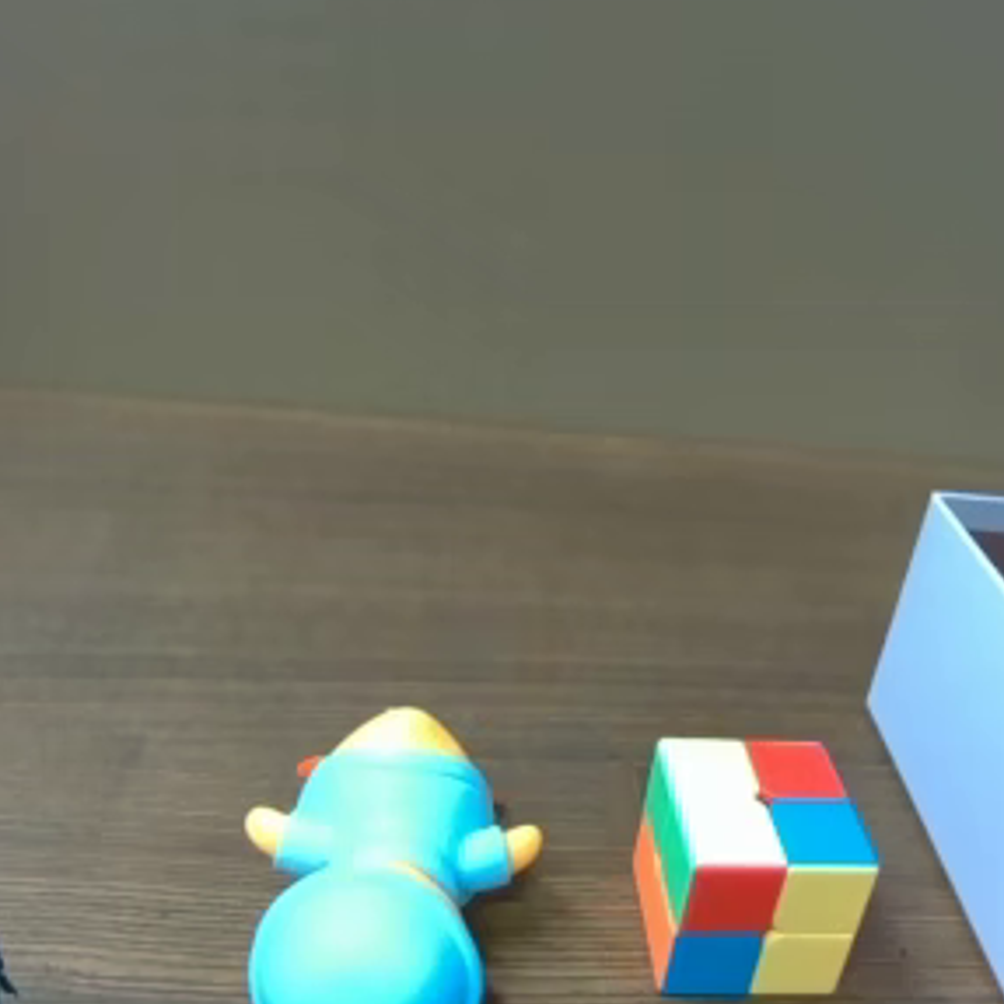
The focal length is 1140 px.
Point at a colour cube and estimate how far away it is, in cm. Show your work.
Pixel: (753, 855)
Edge pixels: (755, 743), (755, 991)
Apparent span = 991 - 743 = 248 px
Actual span ≈ 6.6 cm
Depth = focal length × actual span / apparent span = 1140 × 6.6 / 248 = 30.3 cm
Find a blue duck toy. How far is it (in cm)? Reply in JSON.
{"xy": [365, 977], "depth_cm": 24.7}
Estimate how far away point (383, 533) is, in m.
0.506
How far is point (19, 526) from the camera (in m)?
0.476
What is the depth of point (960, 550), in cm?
35.9
